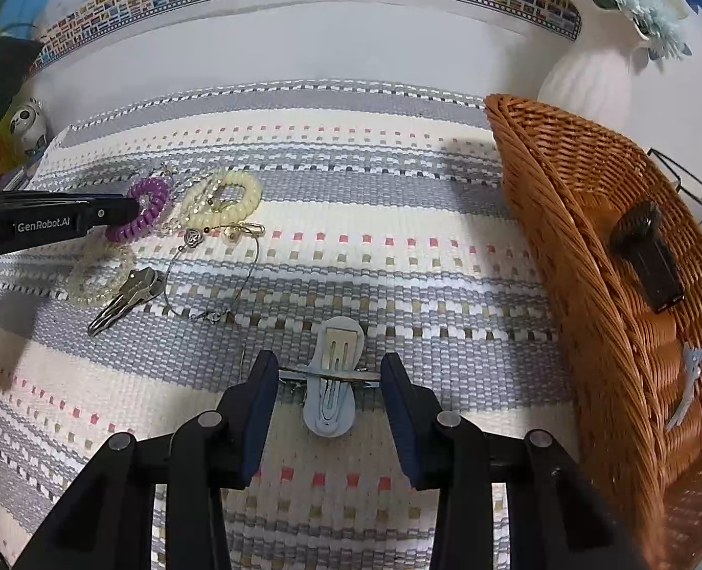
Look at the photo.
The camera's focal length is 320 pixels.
Depth to the point at <226, 303>, please.
Answer: I'd estimate 149 mm.
Of the two, the point at <393, 71> and the point at <382, 464>, which is closest to the camera?
Answer: The point at <382, 464> sits closer.
Estimate the extra distance from the camera to the point at <355, 339> compared with the point at <245, 427>.
Answer: Roughly 64 mm.
depth of the point at <559, 294>
Answer: Estimated at 132 mm.
Please estimate how far the point at <559, 294> lies from the point at <382, 464>.
Answer: The distance is about 114 mm.
